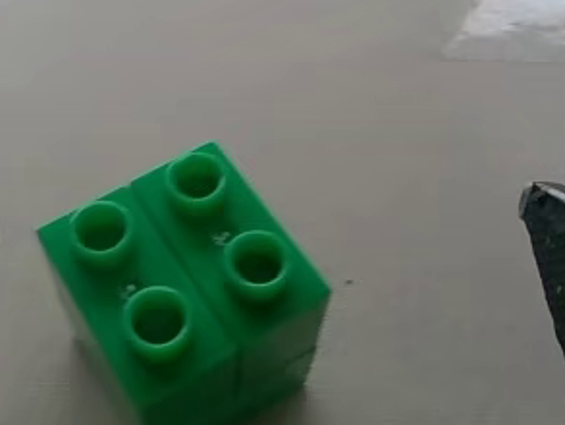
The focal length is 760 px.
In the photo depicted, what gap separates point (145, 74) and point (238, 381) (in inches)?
3.57

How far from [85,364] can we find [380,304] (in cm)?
5.5

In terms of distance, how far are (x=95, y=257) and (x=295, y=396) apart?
48mm

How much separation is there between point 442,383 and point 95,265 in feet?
0.21

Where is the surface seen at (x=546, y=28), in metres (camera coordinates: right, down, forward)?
(0.064, -0.045, 0.194)

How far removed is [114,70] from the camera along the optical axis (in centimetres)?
17.9

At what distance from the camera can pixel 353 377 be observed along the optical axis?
13.7cm

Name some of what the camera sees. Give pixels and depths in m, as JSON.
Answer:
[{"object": "green cube", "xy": [184, 300], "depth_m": 0.103}]

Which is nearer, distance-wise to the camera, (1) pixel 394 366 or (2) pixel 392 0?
(1) pixel 394 366

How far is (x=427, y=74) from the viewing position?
0.18 m

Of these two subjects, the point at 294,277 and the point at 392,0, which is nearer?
the point at 294,277

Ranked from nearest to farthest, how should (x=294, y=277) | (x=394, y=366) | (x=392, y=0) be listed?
(x=294, y=277) → (x=394, y=366) → (x=392, y=0)

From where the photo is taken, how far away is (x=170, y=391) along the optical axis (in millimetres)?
101

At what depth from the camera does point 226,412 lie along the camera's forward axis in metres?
0.12

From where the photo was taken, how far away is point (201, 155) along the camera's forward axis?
117 millimetres

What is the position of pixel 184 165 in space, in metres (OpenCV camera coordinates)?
(-0.015, -0.007, 0.117)

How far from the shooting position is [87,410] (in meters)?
0.13

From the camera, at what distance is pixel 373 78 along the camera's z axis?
18.1cm
